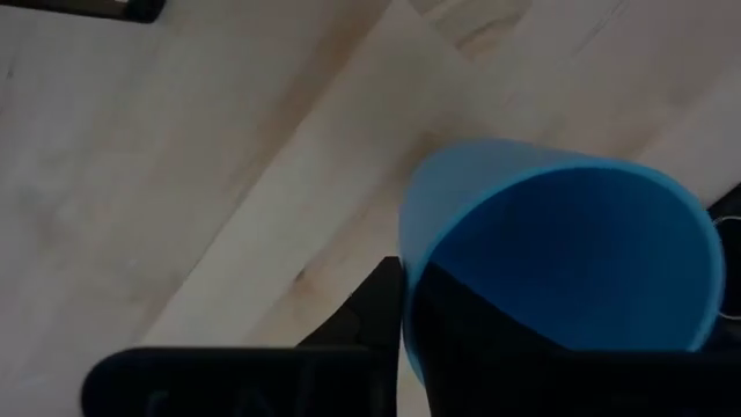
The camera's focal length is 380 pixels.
**The blue cup is to the right of the end effector, true?
(1) No (2) Yes**
2

**How far in front of the tool tip does the blue cup sit along the tool axis, ignoring sideways offset?
(1) 3 centimeters (2) 8 centimeters (3) 5 centimeters (4) 13 centimeters**
1

